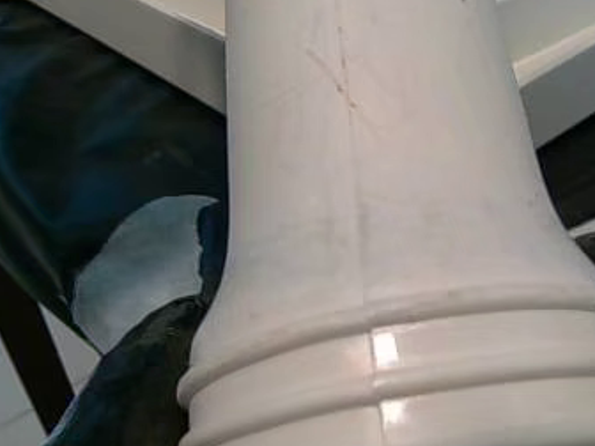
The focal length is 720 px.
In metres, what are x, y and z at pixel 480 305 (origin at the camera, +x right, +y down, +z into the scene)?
(0.016, 0.007, 0.061)

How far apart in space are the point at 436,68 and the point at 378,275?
24mm

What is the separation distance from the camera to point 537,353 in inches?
2.35

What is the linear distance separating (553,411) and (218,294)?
3.3cm

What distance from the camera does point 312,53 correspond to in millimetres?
75

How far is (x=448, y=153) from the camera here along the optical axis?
68 mm

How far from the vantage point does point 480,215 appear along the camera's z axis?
0.216ft

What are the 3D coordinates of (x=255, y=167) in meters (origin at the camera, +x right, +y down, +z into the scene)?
(-0.004, -0.006, 0.075)

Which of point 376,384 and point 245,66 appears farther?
point 245,66

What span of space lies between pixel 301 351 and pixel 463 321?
0.014m

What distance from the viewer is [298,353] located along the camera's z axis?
2.41 inches

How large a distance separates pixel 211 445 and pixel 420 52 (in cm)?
4.3

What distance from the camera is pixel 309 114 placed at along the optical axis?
72 millimetres

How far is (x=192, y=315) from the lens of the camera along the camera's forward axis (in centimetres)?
7.7

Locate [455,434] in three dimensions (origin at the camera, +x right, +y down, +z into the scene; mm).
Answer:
(13, 17, 57)

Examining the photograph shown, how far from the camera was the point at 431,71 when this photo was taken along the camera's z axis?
7.2cm

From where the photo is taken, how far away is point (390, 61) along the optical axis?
72mm

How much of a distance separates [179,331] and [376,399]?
2.6cm

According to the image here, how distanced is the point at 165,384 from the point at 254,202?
0.020 metres
